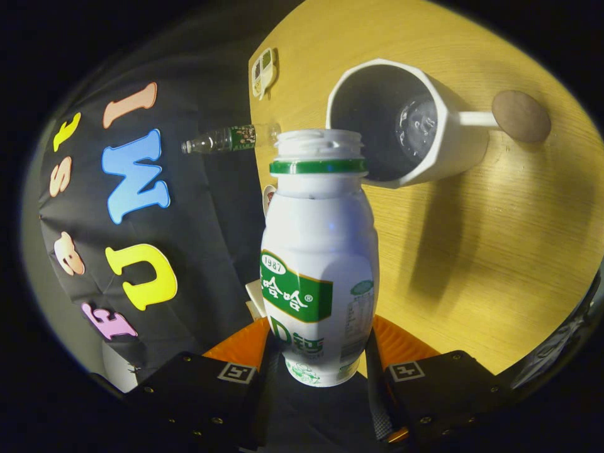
The distance between the lens and the white plastic bottle at (x=319, y=251) is 2.8 inches.
The distance from the white plastic bottle at (x=319, y=251) to the black cloth wall at (x=167, y=239) is 30.2 inches.
The direct distance between pixel (x=162, y=320) and pixel (x=433, y=211) works out to 38.9 inches.
In camera coordinates, the black cloth wall at (x=167, y=239) has a depth of 25.5 inches.
Between pixel (x=162, y=320) and pixel (x=385, y=342), the one more in the foreground is pixel (x=385, y=342).
Between pixel (x=295, y=345) and pixel (x=433, y=211), the one that comes first in depth is pixel (x=295, y=345).
The actual distance between pixel (x=251, y=161) and pixel (x=427, y=326) is close to 29.8 inches.
Looking at pixel (x=251, y=161) and pixel (x=427, y=326), what sits nearer the lens is pixel (x=427, y=326).
